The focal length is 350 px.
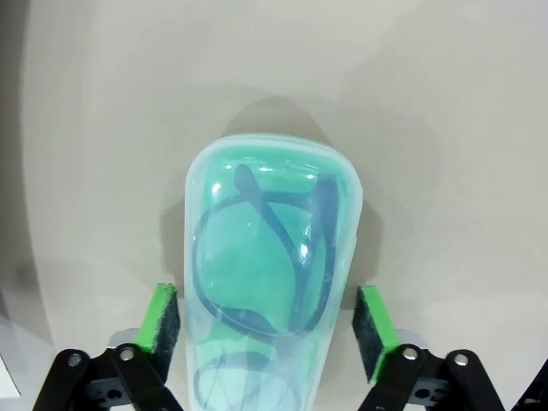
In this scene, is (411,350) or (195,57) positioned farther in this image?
(195,57)

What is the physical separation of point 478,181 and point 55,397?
174 mm

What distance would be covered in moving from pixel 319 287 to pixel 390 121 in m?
0.07

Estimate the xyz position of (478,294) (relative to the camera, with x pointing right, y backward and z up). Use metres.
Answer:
(0.107, -0.153, -0.046)

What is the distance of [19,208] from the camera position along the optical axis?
0.15 m

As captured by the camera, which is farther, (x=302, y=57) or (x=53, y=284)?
(x=53, y=284)

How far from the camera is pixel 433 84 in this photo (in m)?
0.12

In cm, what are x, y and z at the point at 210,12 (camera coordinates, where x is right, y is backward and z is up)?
(-2.4, -11.6, 7.3)

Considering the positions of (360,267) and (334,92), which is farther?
(360,267)

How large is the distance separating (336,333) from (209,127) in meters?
0.12

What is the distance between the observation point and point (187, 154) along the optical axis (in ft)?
0.44

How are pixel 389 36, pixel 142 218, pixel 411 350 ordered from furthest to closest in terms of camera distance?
1. pixel 142 218
2. pixel 389 36
3. pixel 411 350

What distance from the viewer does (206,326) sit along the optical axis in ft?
0.41

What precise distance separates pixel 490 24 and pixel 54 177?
0.21 meters

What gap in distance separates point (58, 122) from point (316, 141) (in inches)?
4.50

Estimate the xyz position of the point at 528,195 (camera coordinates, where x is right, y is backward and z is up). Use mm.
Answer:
(123, -135, 5)

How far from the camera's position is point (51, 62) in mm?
122

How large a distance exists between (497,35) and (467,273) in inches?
4.42

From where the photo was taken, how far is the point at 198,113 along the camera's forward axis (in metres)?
0.13

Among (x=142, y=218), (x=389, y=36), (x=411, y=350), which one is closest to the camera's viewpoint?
(x=411, y=350)

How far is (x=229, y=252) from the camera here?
0.12 m

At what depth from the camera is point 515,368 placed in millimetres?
174

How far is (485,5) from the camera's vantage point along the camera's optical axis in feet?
0.35
